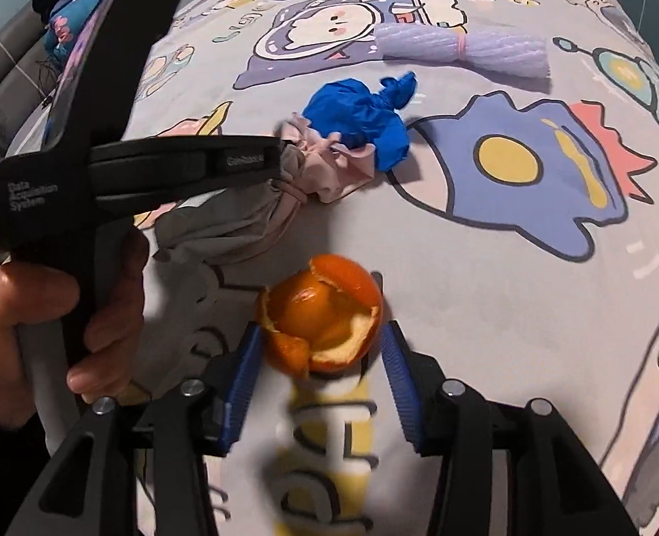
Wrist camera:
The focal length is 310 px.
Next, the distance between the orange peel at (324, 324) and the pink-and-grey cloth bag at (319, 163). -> about 9 cm
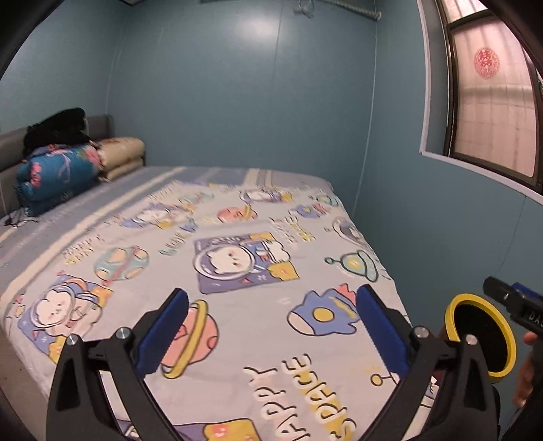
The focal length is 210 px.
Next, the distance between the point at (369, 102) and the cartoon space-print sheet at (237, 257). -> about 170 cm
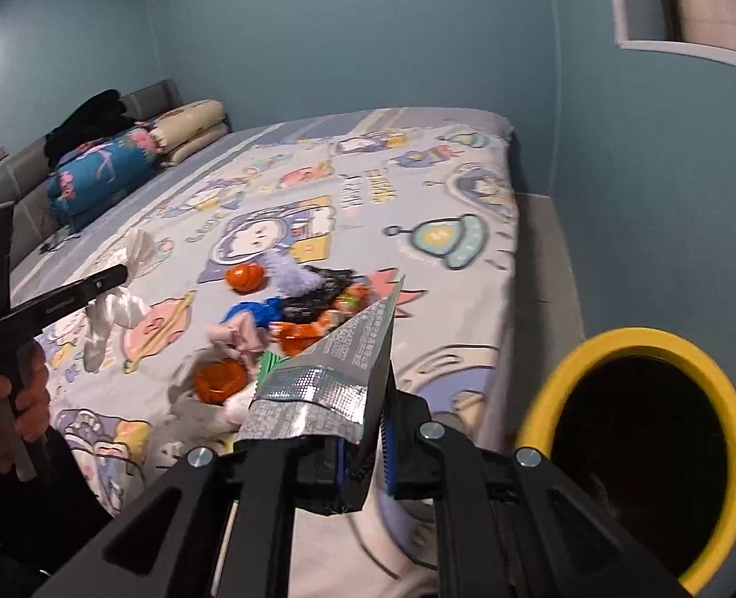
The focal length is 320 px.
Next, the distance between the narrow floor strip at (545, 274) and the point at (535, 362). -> about 43 cm
